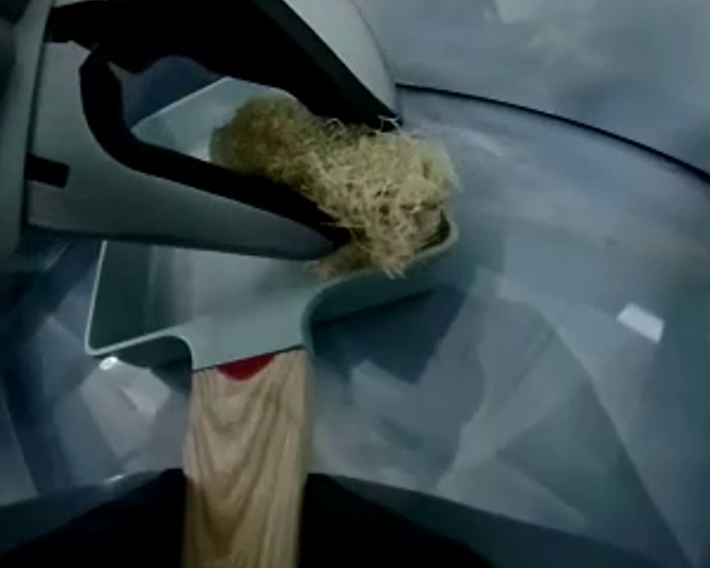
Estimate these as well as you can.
pixel of the small grey rectangular pan = 181,332
the spot at 292,240 to the spot at 547,365 straight line (millimetres) = 103
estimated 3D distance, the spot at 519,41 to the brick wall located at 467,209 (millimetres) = not in frame
depth of the spot at 197,346 (millimetres) = 113
